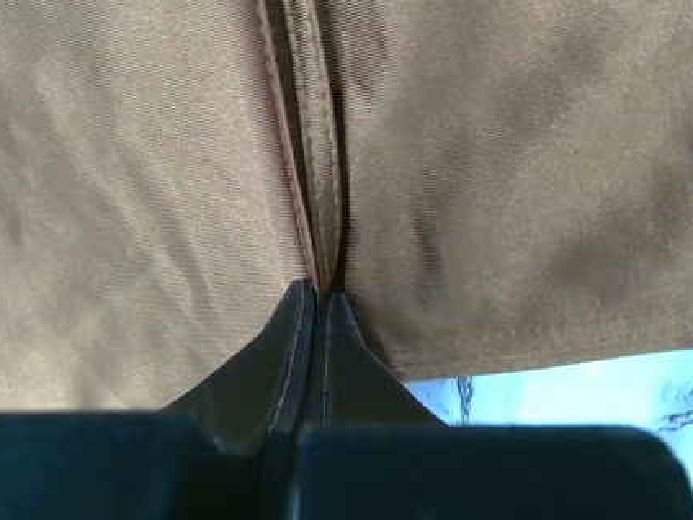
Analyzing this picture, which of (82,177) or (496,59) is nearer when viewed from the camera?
(496,59)

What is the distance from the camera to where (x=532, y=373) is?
15.7 cm

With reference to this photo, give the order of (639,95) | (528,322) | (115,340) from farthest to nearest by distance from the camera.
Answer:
(115,340) > (528,322) > (639,95)

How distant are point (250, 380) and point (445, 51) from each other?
0.078m

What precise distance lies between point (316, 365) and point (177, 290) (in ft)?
0.245

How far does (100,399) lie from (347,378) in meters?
0.118

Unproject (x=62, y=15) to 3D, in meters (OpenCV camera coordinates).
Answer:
(-0.066, -0.057, 0.145)

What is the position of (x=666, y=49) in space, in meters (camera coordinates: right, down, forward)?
(0.061, -0.040, 0.118)

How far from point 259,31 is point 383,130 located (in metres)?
0.034

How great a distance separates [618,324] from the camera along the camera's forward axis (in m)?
0.142

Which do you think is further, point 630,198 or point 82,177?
point 82,177

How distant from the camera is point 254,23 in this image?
133 mm

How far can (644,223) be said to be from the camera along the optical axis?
13.2 centimetres

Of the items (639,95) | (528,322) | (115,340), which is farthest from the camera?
(115,340)

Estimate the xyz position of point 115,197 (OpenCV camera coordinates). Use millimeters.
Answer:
(-58, -16, 160)

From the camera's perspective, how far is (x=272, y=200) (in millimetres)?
147

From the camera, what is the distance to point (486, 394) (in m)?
0.163

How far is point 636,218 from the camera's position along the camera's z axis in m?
0.132

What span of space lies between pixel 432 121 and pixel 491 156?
14mm

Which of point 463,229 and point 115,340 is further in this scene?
point 115,340

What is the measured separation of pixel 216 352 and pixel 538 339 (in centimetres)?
8.0

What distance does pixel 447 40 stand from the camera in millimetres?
128

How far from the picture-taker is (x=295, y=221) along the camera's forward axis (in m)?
0.147
